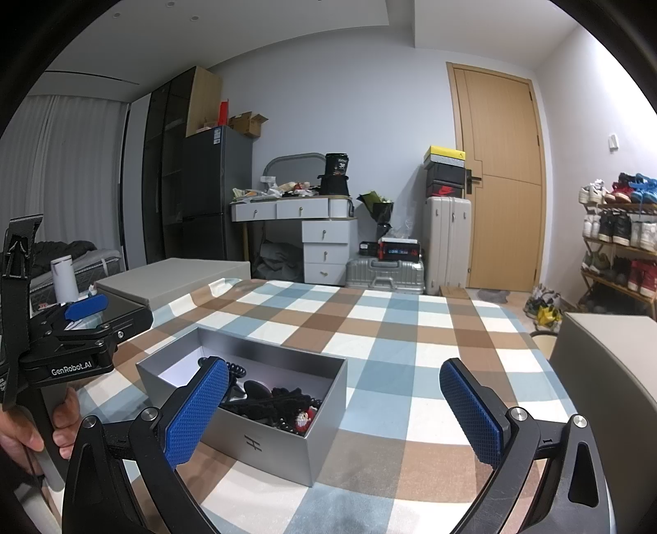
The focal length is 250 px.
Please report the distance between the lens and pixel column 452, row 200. The camera is 143.4 cm from pixel column 452, row 200.
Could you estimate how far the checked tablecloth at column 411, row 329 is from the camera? Its depth is about 40.4 cm.
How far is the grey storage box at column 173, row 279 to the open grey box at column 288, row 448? About 56.3 cm, straight-line.
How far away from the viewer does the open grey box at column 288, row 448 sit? The open grey box at column 288, row 448 sits about 13.4 cm away.
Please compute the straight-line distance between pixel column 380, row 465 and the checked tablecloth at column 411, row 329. My estimate is 26.6 cm.
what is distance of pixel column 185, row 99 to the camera 169.9 cm.
